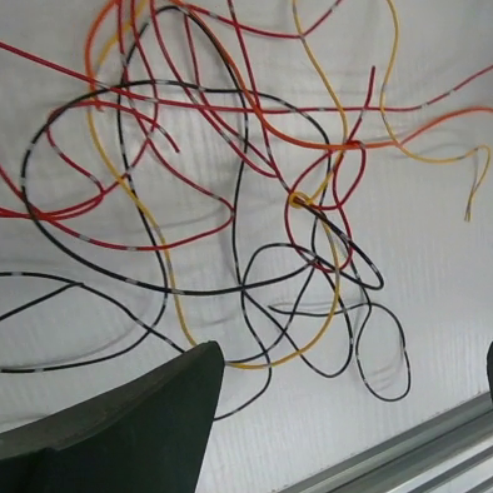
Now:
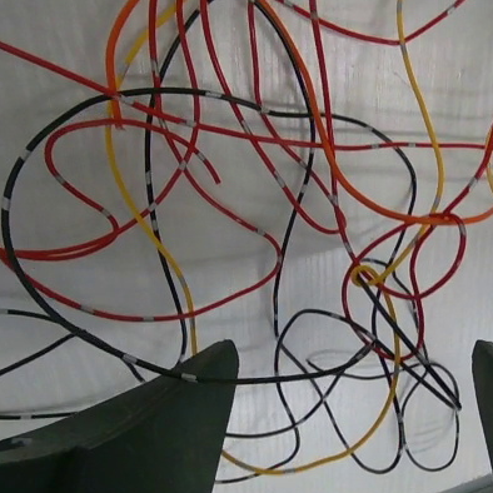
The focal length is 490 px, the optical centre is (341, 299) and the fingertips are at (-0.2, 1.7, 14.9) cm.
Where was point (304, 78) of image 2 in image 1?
[232, 67]
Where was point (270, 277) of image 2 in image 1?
[227, 224]
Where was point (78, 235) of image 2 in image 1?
[74, 199]
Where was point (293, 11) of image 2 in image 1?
[217, 21]
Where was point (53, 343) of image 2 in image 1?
[59, 293]
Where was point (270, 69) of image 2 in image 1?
[206, 65]
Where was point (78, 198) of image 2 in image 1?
[71, 166]
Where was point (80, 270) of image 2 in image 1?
[79, 227]
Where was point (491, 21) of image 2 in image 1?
[367, 16]
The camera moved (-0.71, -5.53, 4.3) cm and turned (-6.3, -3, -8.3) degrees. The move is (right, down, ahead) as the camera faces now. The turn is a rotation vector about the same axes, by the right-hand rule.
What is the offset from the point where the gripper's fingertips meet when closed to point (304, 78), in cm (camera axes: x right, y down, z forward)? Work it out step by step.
Same point in image 1: (232, 67)
Lens distortion: small
Corrected for the turn = (232, 67) rotated by (6.3, 3, 8.3) degrees = (293, -13)
Disparity in y = -13 − 78 = -91 px
Pixels from centre = -13 − 299 = -312 px
Depth = (focal length × move down − pixels from centre × move ahead) / disparity = (490 × (-5.53) − (-312) × 4.3) / (-91) = (-2709.7 − (-1341.6)) / (-91) = -1368.1 / (-91) = 15.0 cm
Right of the camera = (x − centre x) × depth / focal length = (304 − 341) × 15.0 / 490 = -1.1 cm
Down from the camera = (y − centre y) × depth / focal length = (78 − 299) × 15.0 / 490 = -6.8 cm
Offset = (right, down, depth) − fingertips = (-1.1, -6.8, 15.0) − (-0.2, 1.7, 14.9) = (-0.9, -8.5, 0.1) cm
Would the fingertips close on that exact spot? no
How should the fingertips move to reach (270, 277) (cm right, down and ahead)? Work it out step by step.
Same point in image 1: (227, 224)
Lens distortion: small
Corrected for the turn = (227, 224) rotated by (6.3, 3, 8.3) degrees = (267, 155)
Disparity in y = 155 − 277 = -122 px
Pixels from centre = 155 − 299 = -144 px
Depth = (focal length × move down − pixels from centre × move ahead) / disparity = (490 × (-5.53) − (-144) × 4.3) / (-122) = (-2709.7 − (-619.2)) / (-122) = -2090.5 / (-122) = 17.1 cm
Right of the camera = (x − centre x) × depth / focal length = (270 − 341) × 17.1 / 490 = -2.5 cm
Down from the camera = (y − centre y) × depth / focal length = (277 − 299) × 17.1 / 490 = -0.8 cm
Offset = (right, down, depth) − fingertips = (-2.5, -0.8, 17.1) − (-0.2, 1.7, 14.9) = (-2.3, -2.5, 2.2) cm
Would the fingertips close on that exact spot? no
